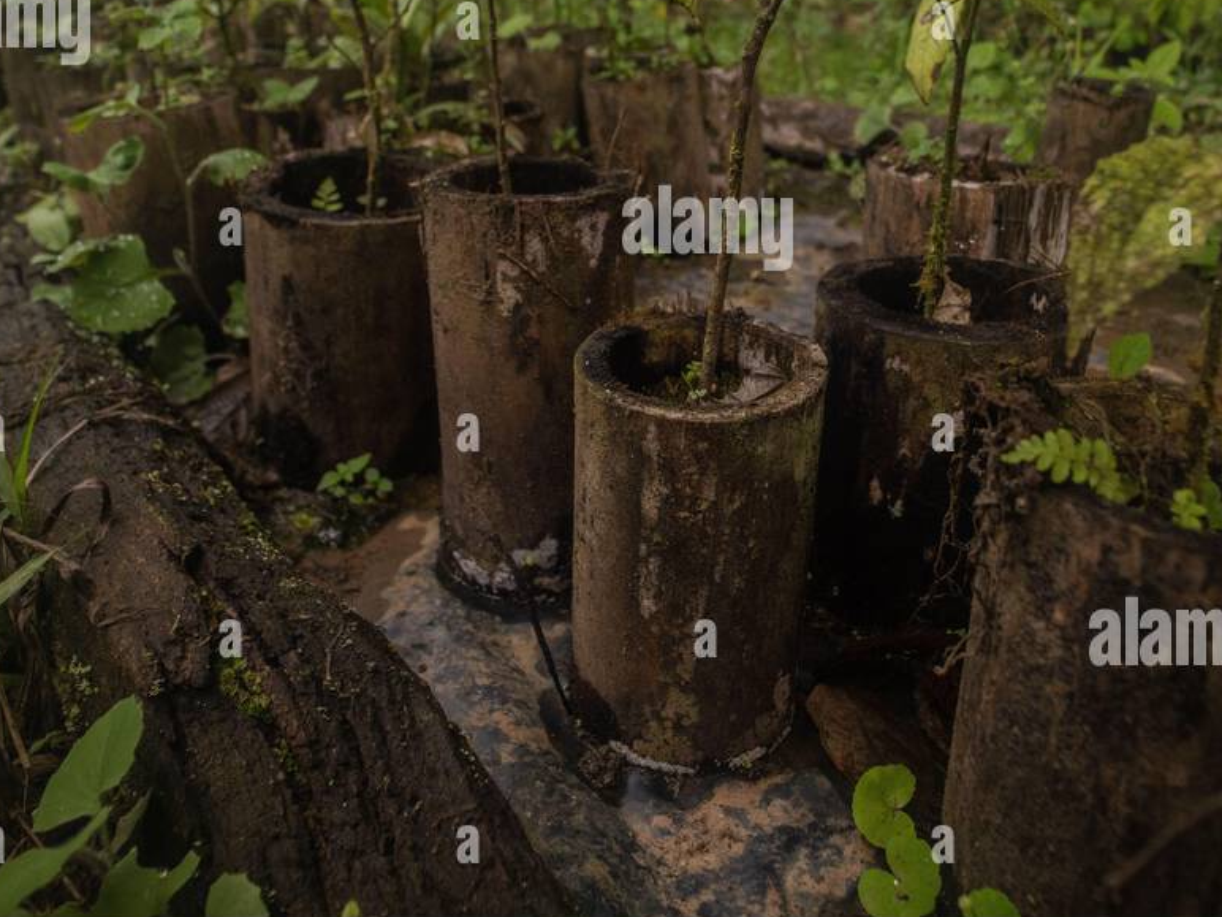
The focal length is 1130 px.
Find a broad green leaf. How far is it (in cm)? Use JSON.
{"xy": [1137, 224], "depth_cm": 47.4}
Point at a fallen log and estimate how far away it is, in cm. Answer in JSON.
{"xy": [159, 613], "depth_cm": 55.3}
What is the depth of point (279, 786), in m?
0.487
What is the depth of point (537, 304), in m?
0.707
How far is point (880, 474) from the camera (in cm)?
64.5
